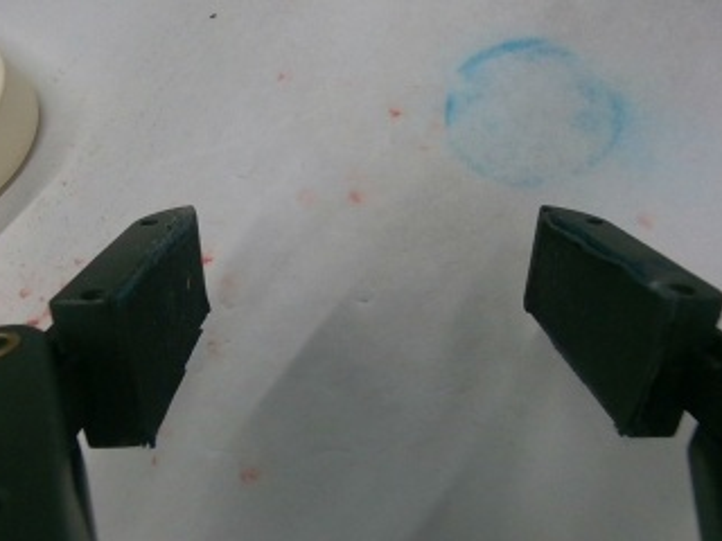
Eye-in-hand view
nearest to cam (pixel (373, 174)|pixel (41, 492))	pixel (41, 492)
depth to pixel (639, 440)	101 millimetres
measured depth of pixel (502, 386)	109 millimetres
pixel (41, 492) to pixel (502, 386) dist	88 millimetres
